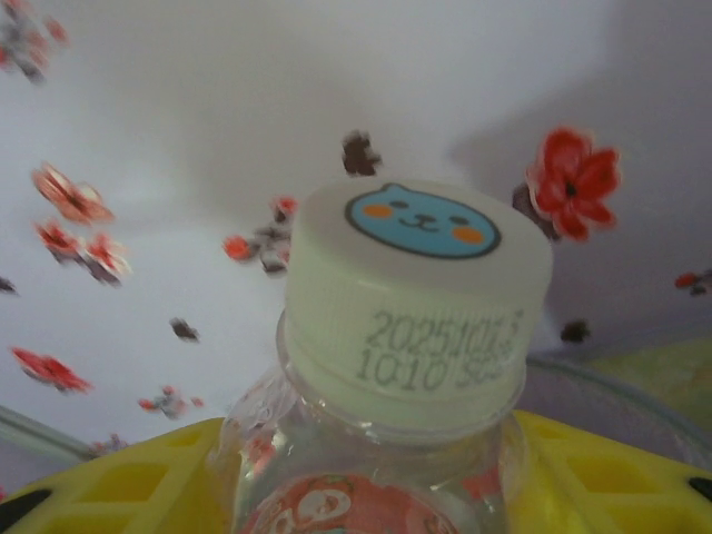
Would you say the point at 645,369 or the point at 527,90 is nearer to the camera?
the point at 527,90

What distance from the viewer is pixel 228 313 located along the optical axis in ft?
1.668

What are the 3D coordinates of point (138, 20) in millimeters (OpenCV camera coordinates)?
(-151, -169, 294)

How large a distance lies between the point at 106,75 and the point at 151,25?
0.059 meters

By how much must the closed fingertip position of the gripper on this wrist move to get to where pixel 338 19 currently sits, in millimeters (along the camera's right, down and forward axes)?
(-15, -200, 191)

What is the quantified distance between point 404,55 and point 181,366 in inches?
19.55

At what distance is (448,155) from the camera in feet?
1.138

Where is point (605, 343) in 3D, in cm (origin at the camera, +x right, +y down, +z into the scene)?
(28.0, 8.6, 48.8)

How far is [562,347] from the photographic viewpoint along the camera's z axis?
0.506 m

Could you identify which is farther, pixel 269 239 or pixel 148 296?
pixel 148 296

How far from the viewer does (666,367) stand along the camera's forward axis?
17.08 inches

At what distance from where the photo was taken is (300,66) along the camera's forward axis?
1.007 ft

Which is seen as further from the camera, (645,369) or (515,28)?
(645,369)

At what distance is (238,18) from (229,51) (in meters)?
0.024

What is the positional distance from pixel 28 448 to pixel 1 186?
1.953 feet

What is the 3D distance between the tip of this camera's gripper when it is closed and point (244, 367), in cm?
52.8

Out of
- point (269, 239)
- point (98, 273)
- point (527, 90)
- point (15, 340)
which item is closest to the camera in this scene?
point (527, 90)

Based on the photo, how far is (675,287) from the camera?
427 millimetres

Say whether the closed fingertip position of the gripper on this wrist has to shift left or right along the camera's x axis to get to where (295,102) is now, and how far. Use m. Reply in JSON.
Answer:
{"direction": "left", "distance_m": 0.050}

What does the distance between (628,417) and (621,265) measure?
0.266 metres

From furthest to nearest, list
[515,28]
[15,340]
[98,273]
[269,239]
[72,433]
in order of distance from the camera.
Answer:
[72,433], [15,340], [98,273], [269,239], [515,28]

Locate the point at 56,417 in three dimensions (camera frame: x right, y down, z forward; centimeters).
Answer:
(-52.7, 26.1, 74.4)

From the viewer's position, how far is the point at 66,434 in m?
0.792

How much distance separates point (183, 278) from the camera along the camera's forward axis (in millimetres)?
473

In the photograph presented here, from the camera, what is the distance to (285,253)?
1.423 ft

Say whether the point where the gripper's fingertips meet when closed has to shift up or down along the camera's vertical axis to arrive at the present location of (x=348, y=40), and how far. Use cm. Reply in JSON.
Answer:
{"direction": "up", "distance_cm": 19.1}

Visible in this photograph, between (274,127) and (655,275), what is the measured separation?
382mm
